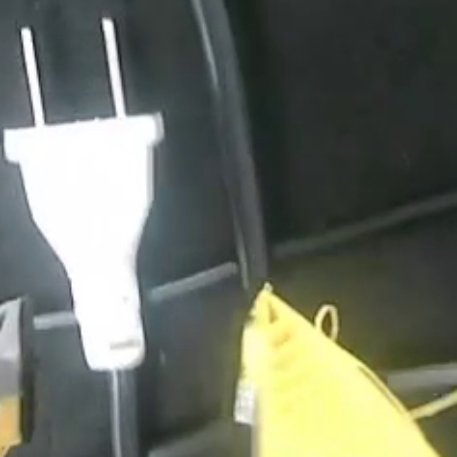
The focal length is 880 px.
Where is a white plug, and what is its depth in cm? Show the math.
Pixel: (87, 168)
Edges: (26, 194), (151, 194)
Size in the image = 151 − 26 = 125 px
Actual size ≈ 1.9 cm
Depth = focal length × actual size ÷ size in the image = 880 × 1.9 ÷ 125 = 13.4 cm
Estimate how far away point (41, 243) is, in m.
0.142
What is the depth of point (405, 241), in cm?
13.7
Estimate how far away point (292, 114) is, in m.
0.136
